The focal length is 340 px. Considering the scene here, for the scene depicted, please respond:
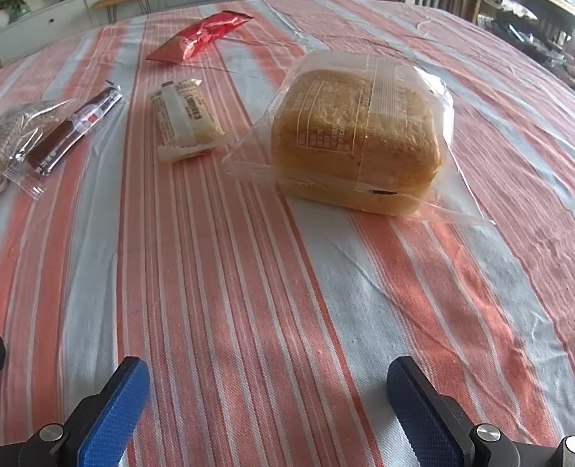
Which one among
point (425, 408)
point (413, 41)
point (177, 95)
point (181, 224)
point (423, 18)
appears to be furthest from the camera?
point (423, 18)

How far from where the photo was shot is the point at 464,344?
121mm

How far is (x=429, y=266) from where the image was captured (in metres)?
0.14

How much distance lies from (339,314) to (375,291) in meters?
0.02

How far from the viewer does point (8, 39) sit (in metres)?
1.70

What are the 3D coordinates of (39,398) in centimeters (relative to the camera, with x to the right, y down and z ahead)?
(-9.7, 6.3, 9.8)

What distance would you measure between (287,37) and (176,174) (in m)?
0.25

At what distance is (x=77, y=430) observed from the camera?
0.06 meters

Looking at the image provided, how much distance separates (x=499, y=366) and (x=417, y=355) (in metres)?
0.04

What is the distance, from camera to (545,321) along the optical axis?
0.415ft

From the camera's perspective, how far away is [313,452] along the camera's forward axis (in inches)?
3.75

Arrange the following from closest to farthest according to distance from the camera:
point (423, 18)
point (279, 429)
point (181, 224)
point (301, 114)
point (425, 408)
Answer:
point (425, 408)
point (279, 429)
point (301, 114)
point (181, 224)
point (423, 18)

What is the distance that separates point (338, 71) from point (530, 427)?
18.3 cm

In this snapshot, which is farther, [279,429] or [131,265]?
[131,265]

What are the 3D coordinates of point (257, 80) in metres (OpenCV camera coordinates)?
(-0.022, -0.123, 0.257)

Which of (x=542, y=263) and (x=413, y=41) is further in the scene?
(x=413, y=41)

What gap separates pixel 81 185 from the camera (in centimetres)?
17.6

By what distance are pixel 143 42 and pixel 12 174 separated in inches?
10.00

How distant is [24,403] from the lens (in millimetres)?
95

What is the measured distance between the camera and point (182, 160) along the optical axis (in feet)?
0.62

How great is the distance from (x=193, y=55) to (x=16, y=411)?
31.5 centimetres

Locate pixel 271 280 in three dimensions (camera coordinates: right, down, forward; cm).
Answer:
(-0.6, 1.9, 13.8)

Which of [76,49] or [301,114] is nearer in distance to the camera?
[301,114]
